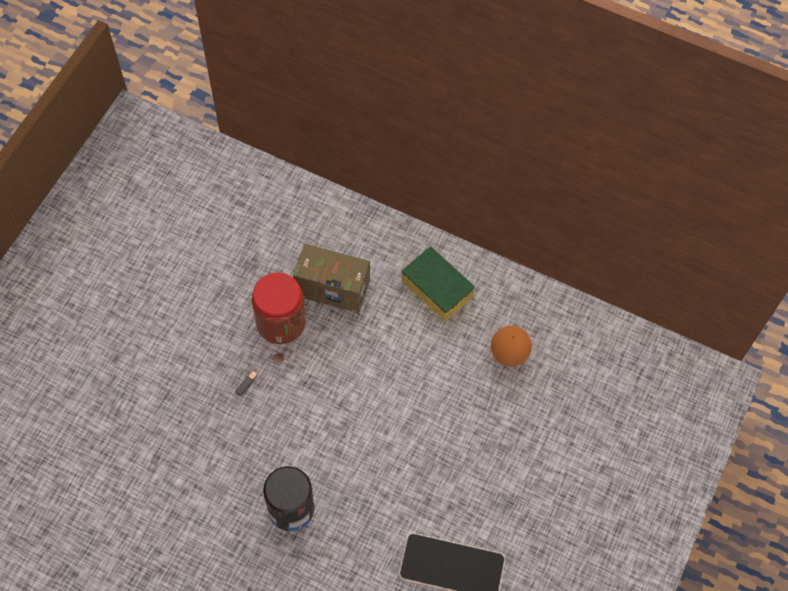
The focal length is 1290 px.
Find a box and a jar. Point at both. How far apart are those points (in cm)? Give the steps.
Box: at (332, 278), depth: about 214.6 cm
Jar: at (278, 308), depth: about 208.0 cm
Gap across the image: about 9.7 cm
Depth gap = 214.6 - 208.0 = 6.6 cm
Total distance = sqrt(gap across the image^2 + depth gap^2) = sqrt(9.7^2 + 6.6^2) = 11.7 cm
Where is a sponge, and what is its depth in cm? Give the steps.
Position in the image: (437, 283)
Edge pixels: (413, 260), (462, 306)
Span in the image = sqrt((462 - 413)^2 + (306 - 260)^2) = 67 px
Actual span: about 11.6 cm
Distance = focal length * actual span / span in the image = 1290 * 11.6 / 67 = 223.3 cm
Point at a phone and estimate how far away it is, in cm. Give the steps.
Position in the image: (450, 565)
Edge pixels: (402, 555), (501, 578)
Span in the image = sqrt((501 - 402)^2 + (578 - 555)^2) = 102 px
Actual span: about 15.8 cm
Distance = focal length * actual span / span in the image = 1290 * 15.8 / 102 = 199.8 cm
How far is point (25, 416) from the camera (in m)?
2.115
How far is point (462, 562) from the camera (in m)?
2.013
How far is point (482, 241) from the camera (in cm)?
285.8
